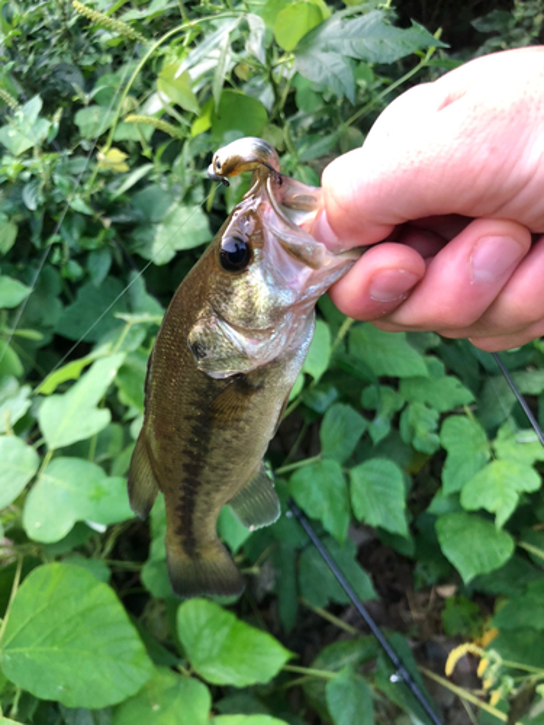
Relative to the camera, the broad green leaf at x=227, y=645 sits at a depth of 27.1 cm.
